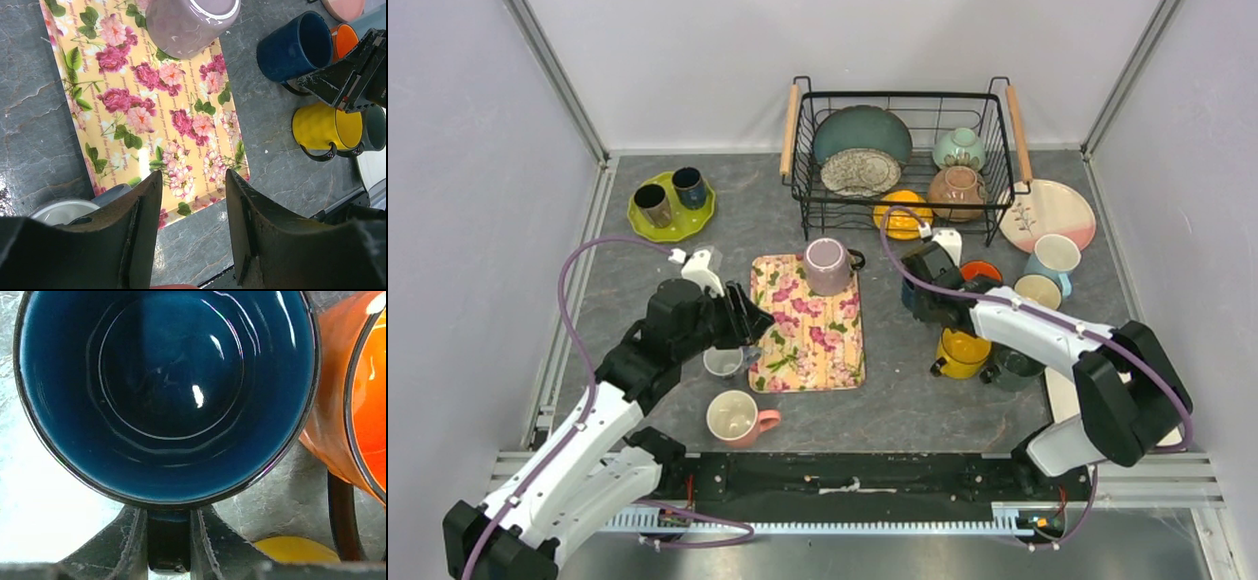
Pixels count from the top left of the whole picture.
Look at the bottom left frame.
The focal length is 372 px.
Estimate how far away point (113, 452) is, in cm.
13.1
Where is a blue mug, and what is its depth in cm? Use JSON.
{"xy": [163, 358], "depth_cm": 14.3}
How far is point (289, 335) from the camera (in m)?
0.112
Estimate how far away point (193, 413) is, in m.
0.145
